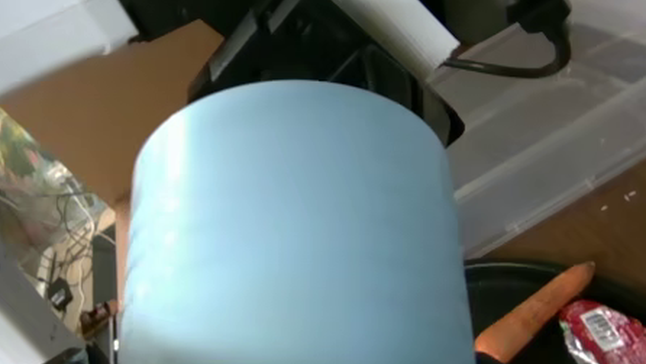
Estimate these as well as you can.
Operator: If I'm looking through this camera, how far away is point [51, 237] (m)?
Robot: 2.561 m
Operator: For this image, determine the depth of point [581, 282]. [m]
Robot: 0.437 m
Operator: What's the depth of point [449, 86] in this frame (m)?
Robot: 0.727 m
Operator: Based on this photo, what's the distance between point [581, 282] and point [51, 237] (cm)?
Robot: 280.0 cm
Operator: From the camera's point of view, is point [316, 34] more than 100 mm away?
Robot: yes
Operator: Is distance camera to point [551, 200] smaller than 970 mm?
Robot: yes
